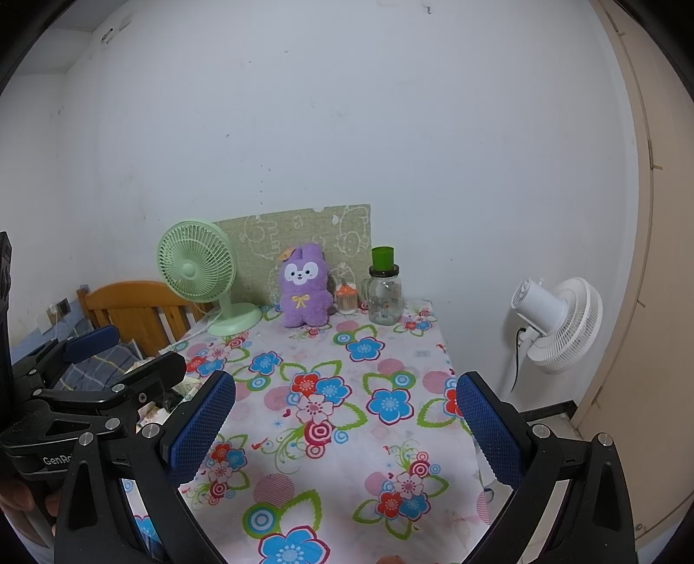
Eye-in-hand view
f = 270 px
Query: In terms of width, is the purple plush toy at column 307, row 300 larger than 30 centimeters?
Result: no
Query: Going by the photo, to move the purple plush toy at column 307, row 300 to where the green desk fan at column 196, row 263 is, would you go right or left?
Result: left
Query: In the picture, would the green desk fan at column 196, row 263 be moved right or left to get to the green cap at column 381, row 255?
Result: right
